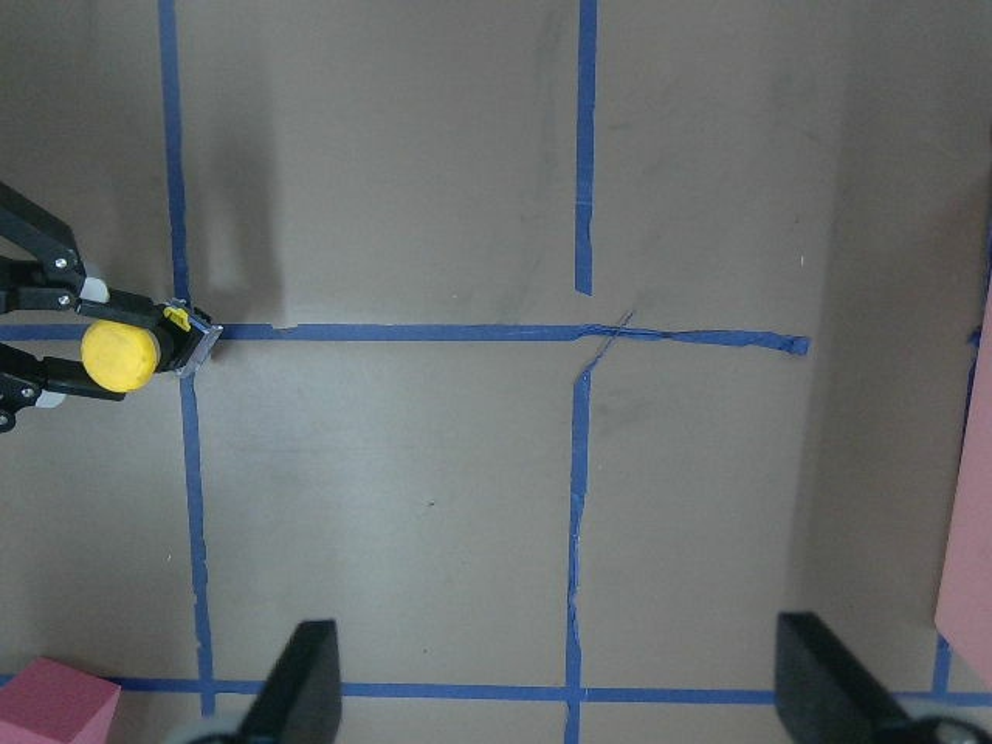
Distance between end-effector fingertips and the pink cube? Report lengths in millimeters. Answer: 424
